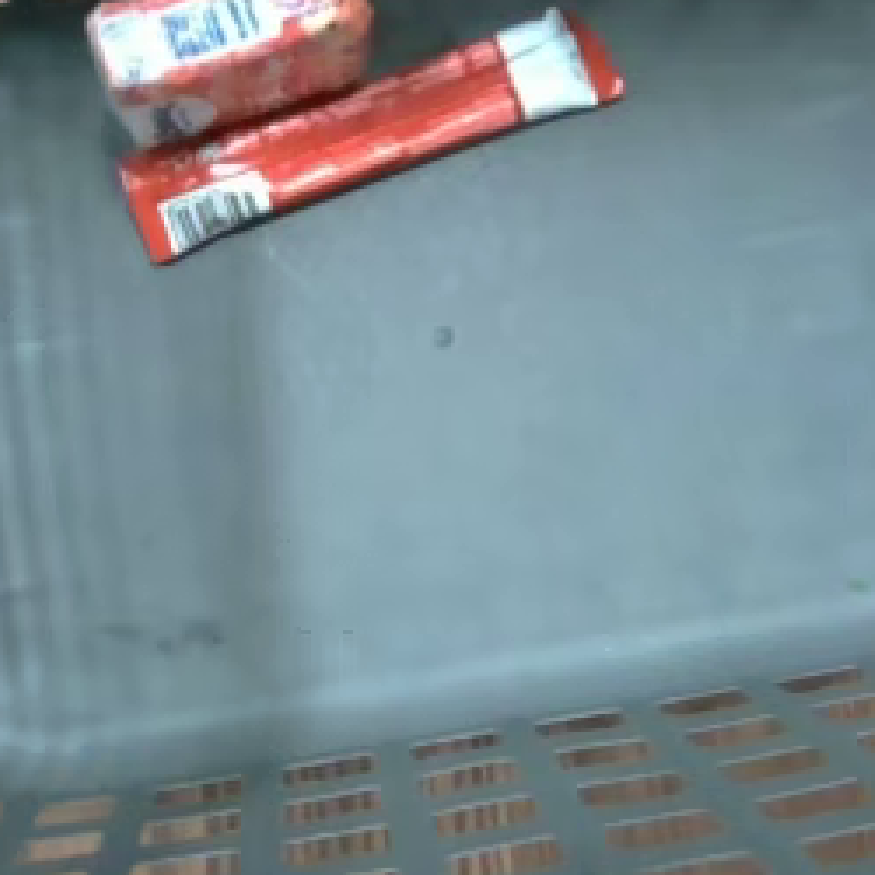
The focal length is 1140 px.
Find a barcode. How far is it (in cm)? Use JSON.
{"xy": [215, 208], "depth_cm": 34.2}
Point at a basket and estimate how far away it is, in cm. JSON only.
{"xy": [369, 589], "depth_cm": 34.3}
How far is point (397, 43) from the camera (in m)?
0.36
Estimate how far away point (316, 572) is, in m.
0.34
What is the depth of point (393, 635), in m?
0.34
